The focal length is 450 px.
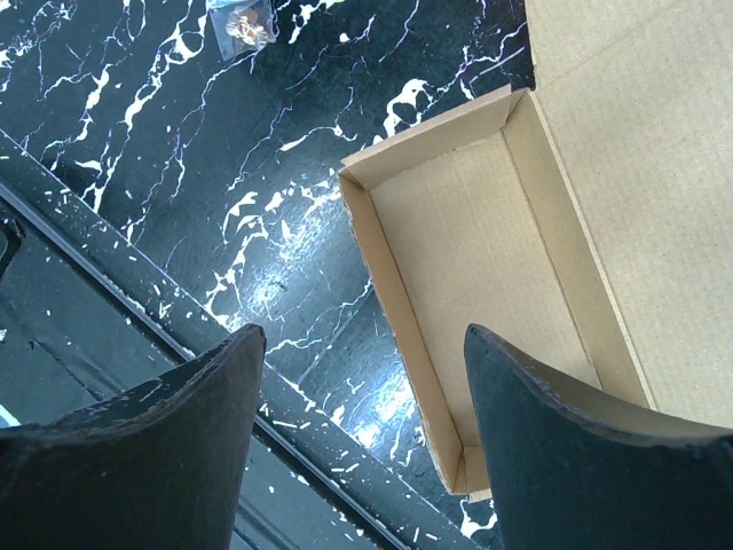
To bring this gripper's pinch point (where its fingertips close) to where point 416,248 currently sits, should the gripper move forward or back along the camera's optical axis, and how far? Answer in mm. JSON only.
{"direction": "forward", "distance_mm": 123}

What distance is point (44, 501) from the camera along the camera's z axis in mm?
53

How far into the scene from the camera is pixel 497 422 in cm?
11.3

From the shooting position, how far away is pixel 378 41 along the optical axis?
0.901ft

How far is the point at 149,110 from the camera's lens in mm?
307

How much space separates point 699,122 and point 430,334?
0.165 meters

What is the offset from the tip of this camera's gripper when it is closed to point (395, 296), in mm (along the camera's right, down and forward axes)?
(16, -10, 103)

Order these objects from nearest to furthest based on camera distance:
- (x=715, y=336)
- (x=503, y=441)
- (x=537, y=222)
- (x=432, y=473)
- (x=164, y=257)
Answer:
1. (x=503, y=441)
2. (x=715, y=336)
3. (x=537, y=222)
4. (x=432, y=473)
5. (x=164, y=257)

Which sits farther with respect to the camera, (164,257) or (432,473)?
(164,257)

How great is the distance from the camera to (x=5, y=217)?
33.2 centimetres

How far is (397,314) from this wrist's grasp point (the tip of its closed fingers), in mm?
96

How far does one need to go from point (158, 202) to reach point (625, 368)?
0.991 ft

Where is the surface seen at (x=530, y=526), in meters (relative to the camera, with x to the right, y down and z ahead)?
(0.033, 0.050, 0.091)

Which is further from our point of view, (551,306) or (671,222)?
(551,306)

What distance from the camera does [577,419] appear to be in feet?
0.239

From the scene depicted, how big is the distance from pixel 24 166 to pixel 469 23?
0.331 m

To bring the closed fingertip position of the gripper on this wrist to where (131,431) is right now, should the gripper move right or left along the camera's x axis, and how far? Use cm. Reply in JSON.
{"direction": "left", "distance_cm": 3.4}

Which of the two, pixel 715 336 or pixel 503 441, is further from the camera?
pixel 715 336

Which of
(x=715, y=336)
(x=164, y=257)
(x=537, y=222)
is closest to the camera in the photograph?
(x=715, y=336)

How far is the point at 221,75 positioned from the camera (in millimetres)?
296

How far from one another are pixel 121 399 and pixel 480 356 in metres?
0.091

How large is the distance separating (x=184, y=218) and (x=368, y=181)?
135 millimetres

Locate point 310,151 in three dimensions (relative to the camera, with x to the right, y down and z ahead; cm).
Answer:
(-3.8, -8.2, 28.6)

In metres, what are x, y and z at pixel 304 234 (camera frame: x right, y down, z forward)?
(-0.043, -0.029, 0.288)

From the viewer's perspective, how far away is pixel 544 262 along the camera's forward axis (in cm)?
25.8

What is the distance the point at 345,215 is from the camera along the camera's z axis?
0.283 m

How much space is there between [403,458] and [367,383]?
5.2cm
